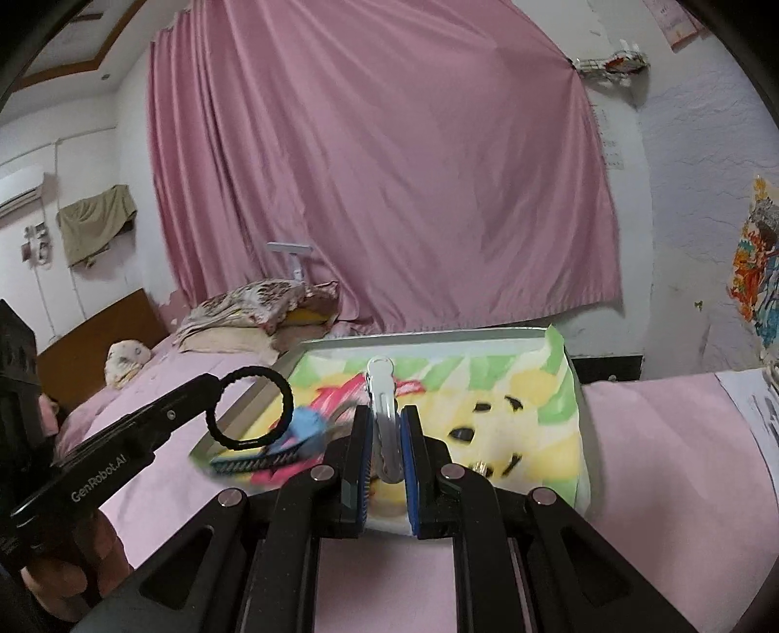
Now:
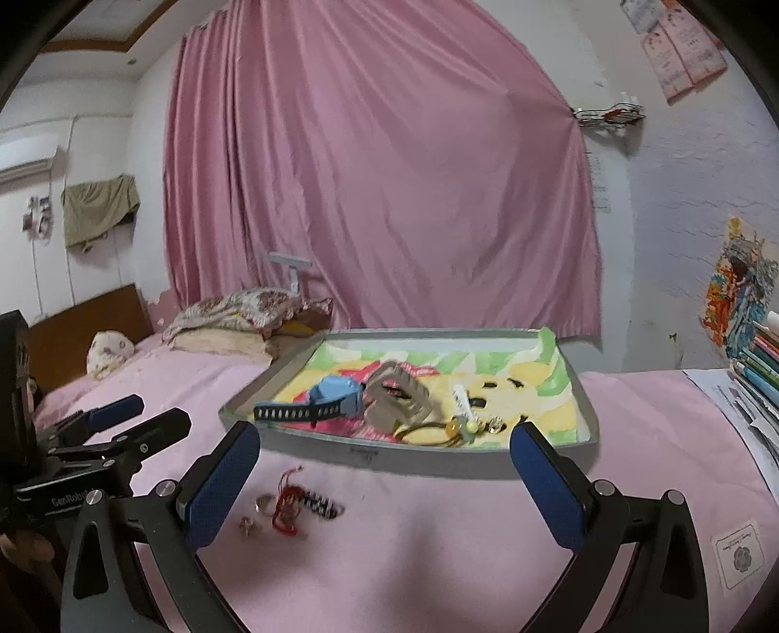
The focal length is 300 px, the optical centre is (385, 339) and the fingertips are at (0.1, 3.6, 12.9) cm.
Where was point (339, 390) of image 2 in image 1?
[304, 428]
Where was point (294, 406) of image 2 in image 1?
[250, 457]
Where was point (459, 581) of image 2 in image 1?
out of view
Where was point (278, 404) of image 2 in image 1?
[229, 457]
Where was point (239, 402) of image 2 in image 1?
[209, 443]
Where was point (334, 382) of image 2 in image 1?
[301, 418]
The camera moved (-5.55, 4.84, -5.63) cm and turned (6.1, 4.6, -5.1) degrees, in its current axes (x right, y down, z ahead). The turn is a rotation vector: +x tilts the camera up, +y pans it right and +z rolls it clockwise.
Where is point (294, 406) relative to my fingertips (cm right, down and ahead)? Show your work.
Match in image 1: (250, 457)
Lens distortion: too large to triangulate
Depth by eye ~ 23.7 cm
Right of the camera ~ -7.5 cm
Down from the camera ~ 5.5 cm
From the fingertips = (right, down, depth) - fingertips = (-7.5, 5.5, 23.7) - (0.1, 3.6, 12.9) = (-7.6, 1.9, 10.8) cm
Would the fingertips close on that exact spot? no
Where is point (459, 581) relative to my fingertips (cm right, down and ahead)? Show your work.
Match in image 1: out of view, so can't triangulate
Depth by eye ~ 12.8 cm
Right of the camera ~ 4.3 cm
Down from the camera ~ 14.0 cm
From the fingertips = (right, down, depth) - fingertips = (4.3, 14.0, 12.8) - (0.1, 3.6, 12.9) = (4.2, 10.4, -0.1) cm
Would the fingertips close on that exact spot? no
